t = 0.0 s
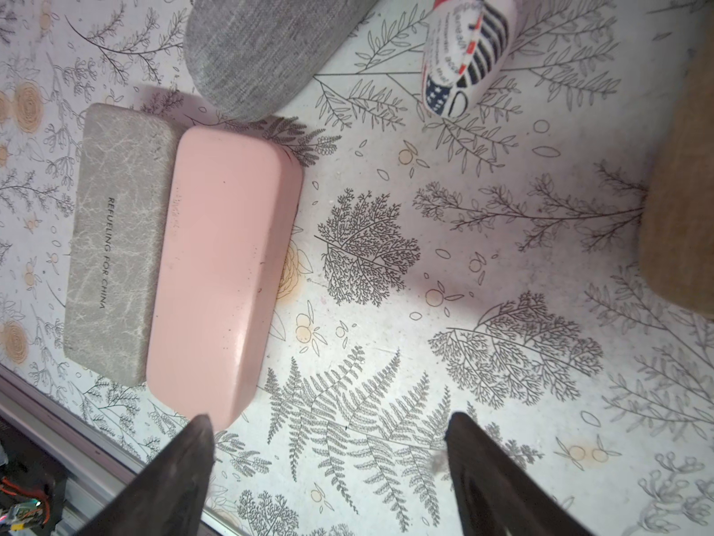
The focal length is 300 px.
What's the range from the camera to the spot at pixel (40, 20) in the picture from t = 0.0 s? 18.4cm
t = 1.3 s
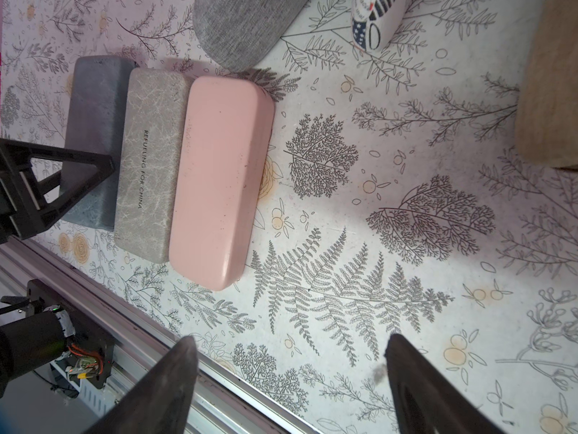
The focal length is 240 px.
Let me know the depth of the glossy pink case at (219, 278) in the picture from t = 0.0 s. 16.4cm
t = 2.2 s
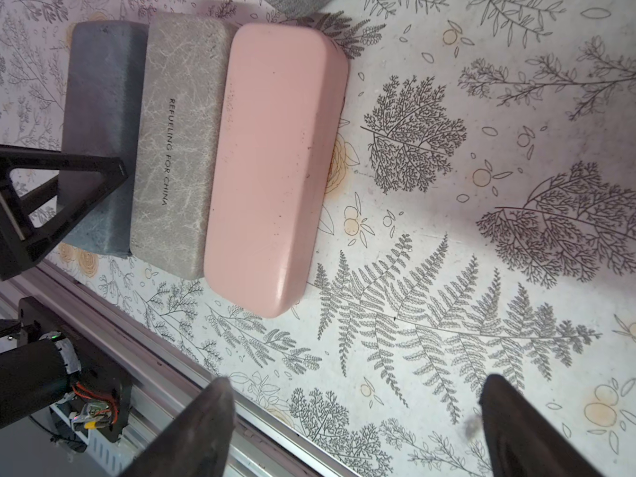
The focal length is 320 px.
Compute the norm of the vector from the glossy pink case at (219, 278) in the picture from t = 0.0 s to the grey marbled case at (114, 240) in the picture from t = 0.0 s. 8.6cm
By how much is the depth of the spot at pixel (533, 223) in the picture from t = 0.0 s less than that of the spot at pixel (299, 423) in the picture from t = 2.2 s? 6.9cm
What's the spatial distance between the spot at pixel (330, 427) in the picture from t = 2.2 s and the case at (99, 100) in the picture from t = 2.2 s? 27.6cm
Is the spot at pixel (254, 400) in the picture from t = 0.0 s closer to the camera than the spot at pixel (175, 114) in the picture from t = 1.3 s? yes
